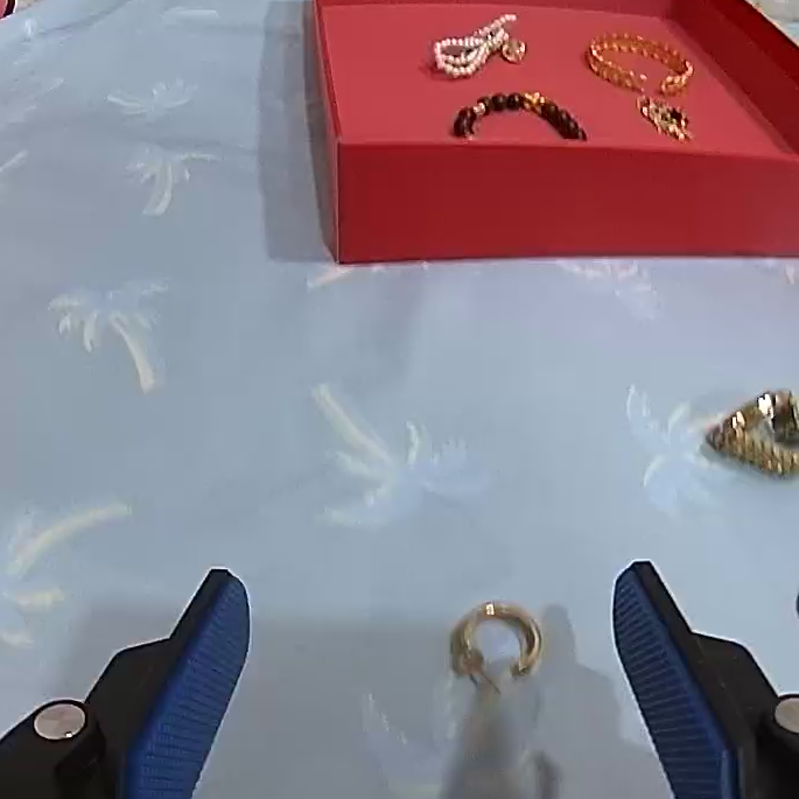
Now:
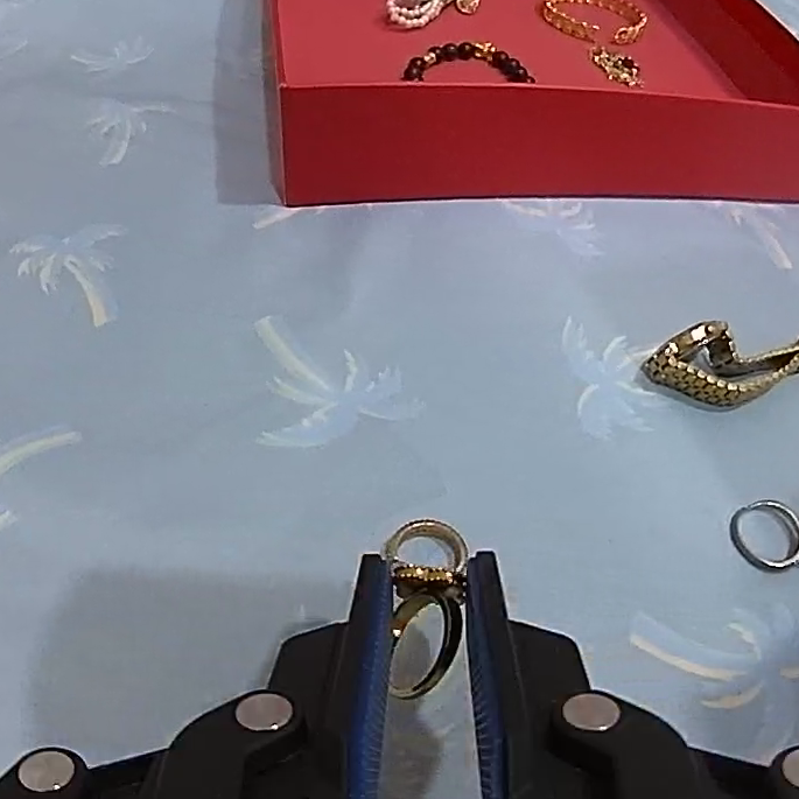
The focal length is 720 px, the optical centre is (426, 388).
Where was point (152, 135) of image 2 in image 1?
[195, 184]
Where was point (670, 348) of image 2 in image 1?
[736, 418]
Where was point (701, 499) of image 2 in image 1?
[768, 574]
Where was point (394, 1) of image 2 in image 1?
[441, 48]
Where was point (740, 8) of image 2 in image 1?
[786, 57]
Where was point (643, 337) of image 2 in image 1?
[707, 406]
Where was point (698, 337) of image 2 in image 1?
[763, 407]
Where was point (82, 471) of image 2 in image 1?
[132, 545]
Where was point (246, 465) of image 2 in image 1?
[307, 543]
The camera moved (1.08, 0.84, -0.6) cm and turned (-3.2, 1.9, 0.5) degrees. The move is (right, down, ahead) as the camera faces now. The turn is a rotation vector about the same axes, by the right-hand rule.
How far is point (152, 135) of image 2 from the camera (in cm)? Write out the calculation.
In image 1: (195, 184)
Lens distortion: too large to triangulate
Estimated depth ≈ 26.4 cm
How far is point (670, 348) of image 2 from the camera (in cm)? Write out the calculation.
In image 1: (736, 418)
Lens distortion: too large to triangulate
Estimated depth ≈ 19.1 cm
